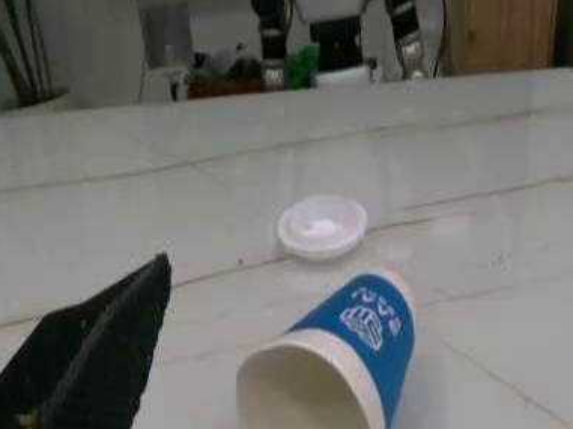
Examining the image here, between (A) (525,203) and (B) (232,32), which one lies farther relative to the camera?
(B) (232,32)

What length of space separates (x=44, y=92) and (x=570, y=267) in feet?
9.276

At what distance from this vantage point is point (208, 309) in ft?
1.465

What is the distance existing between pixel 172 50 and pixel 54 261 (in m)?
1.678

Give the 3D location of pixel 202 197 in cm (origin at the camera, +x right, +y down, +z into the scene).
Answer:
(-10.6, -1.5, 64.1)

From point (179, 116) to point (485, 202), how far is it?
0.608 metres

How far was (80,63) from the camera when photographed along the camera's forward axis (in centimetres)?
281.8

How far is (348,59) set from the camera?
1035 millimetres

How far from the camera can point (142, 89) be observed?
2.787m

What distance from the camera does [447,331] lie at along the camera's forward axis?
372 mm

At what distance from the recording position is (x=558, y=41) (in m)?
2.156

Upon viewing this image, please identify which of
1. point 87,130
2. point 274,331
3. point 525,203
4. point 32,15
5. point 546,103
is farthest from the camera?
point 32,15

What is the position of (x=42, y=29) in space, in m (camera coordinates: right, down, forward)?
(-1.310, -0.746, 2.799)

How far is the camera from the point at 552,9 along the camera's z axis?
2025 millimetres

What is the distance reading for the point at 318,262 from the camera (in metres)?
0.482

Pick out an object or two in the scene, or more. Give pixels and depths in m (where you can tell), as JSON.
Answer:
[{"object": "white round lid", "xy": [324, 223], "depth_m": 0.541}, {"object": "blue-white paper cup", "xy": [333, 383]}]

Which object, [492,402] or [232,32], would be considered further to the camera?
[232,32]
